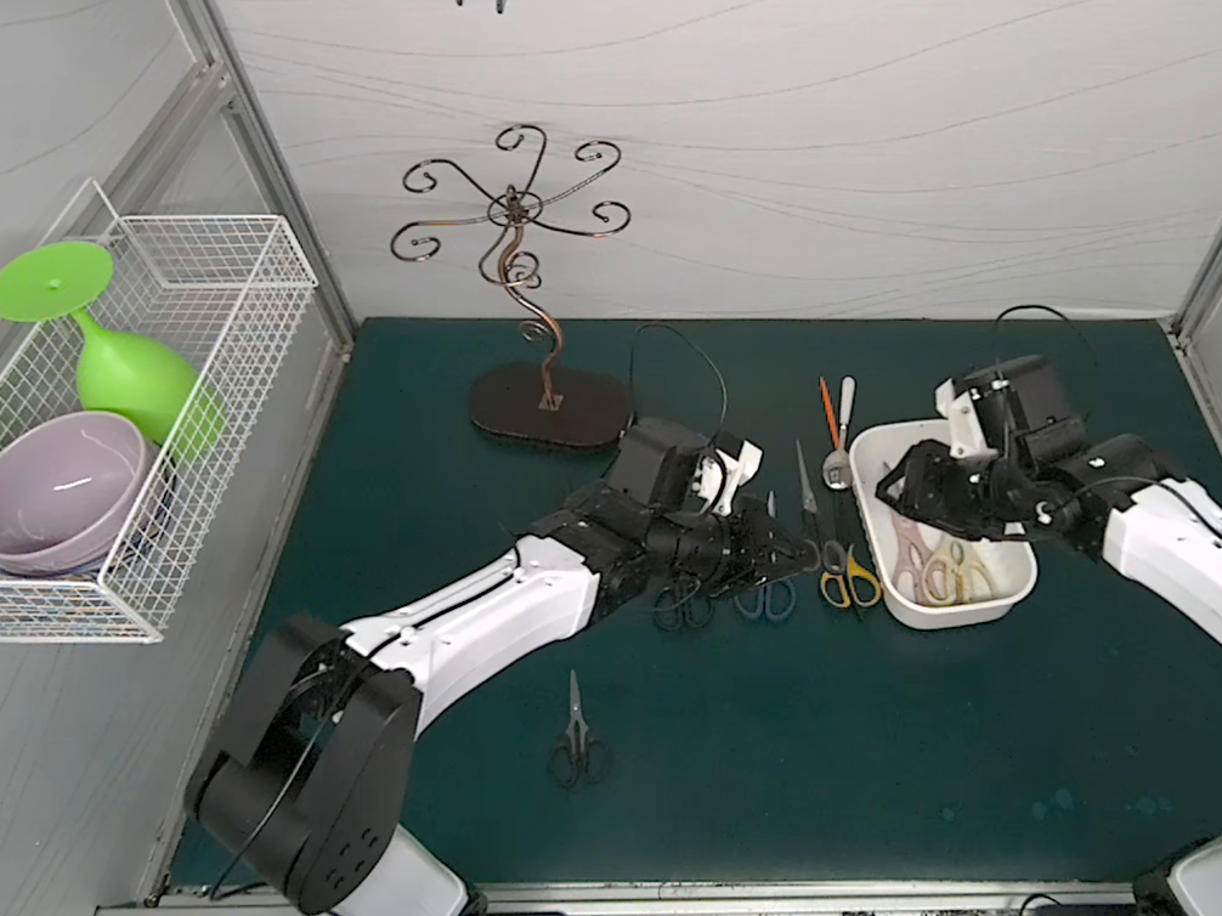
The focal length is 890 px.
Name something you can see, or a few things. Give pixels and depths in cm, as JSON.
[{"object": "dark grey handled scissors", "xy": [583, 753], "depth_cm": 86.5}, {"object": "green plastic goblet", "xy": [56, 281], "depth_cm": 59.5}, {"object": "purple bowl", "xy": [52, 497], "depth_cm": 63.1}, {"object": "metal spoon white handle", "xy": [837, 471], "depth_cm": 108.4}, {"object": "white wire basket", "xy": [74, 451], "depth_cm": 62.3}, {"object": "brown wire jewelry stand", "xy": [499, 399], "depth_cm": 113.4}]
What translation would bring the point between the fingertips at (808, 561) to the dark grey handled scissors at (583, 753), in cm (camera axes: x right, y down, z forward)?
-21.6, 19.3, 3.8
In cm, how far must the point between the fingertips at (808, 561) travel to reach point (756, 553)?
10.7
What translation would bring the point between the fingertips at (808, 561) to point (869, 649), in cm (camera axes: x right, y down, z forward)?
7.4, 11.3, 11.6
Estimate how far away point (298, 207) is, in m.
1.093
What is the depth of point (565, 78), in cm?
97.9
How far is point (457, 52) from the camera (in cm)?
95.3
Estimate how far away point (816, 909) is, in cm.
78.9
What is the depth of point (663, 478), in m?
0.697
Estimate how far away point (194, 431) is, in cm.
64.1
